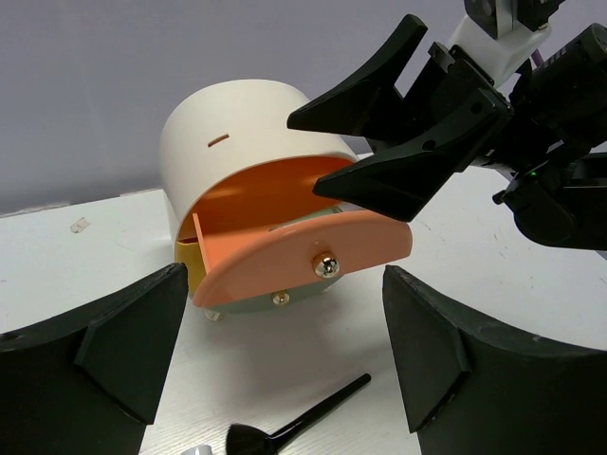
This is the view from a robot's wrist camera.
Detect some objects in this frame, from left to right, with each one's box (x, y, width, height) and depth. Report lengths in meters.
- small silver metal object: [271, 291, 19, 15], 0.459 m
- small silver metal object: [313, 252, 27, 27], 0.310 m

